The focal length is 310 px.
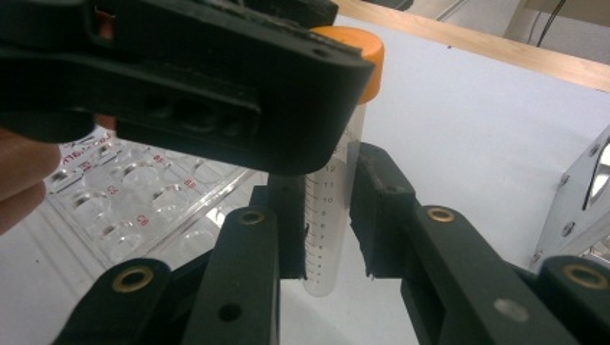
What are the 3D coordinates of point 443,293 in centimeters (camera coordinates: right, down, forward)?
(2.6, 2.2, 5.7)

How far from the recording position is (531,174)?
0.227 m

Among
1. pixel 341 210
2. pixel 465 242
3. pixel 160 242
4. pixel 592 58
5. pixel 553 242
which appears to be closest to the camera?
pixel 465 242

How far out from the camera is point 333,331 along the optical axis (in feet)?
0.534

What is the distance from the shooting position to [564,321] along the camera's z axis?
55mm

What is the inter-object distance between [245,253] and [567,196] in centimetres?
21.6

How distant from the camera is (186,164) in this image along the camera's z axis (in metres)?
0.148

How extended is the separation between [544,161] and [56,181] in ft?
1.023

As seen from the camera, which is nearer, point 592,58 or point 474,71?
point 474,71

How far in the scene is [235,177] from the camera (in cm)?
14.2

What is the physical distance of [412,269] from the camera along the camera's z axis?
7.7cm

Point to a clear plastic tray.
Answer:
(135, 194)

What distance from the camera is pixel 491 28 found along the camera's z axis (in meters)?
1.814

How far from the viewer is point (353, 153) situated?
83 millimetres

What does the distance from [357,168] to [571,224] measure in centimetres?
14.2

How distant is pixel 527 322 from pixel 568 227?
152 mm

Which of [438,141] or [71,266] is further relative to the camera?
[438,141]

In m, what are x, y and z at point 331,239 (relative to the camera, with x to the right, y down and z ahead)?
(0.009, 0.022, 0.101)
